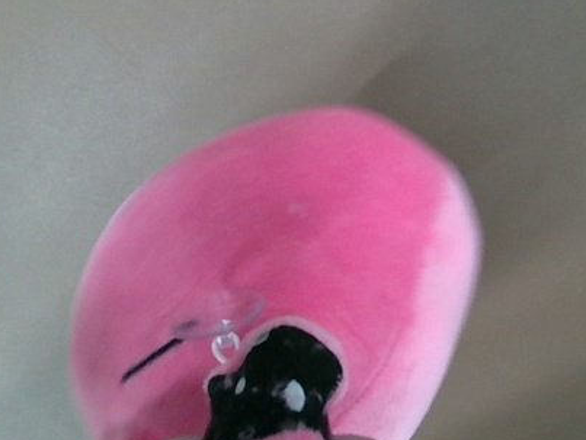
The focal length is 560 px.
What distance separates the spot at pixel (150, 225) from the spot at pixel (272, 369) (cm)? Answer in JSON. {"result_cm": 8.6}
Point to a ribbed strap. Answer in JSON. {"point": null}
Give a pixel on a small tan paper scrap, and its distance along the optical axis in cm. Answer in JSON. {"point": null, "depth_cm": null}
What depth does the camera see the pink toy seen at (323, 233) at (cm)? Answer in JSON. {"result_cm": 18.3}
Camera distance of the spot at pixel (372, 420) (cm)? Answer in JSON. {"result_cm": 17.3}
